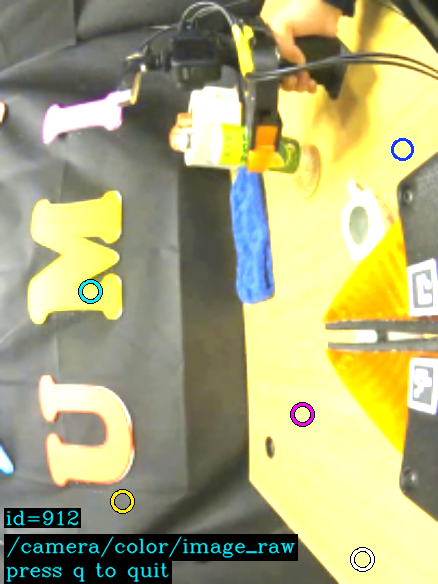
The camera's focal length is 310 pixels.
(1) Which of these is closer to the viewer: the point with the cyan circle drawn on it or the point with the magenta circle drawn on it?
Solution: The point with the magenta circle drawn on it
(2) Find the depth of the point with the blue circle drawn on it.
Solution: 22.3 centimetres
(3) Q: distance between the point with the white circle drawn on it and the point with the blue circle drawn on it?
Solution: 45.7 centimetres
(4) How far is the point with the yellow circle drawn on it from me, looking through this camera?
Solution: 59.1 centimetres
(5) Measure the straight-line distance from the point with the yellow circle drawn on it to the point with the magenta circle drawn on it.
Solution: 56.8 centimetres
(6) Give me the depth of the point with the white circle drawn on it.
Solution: 21.1 centimetres
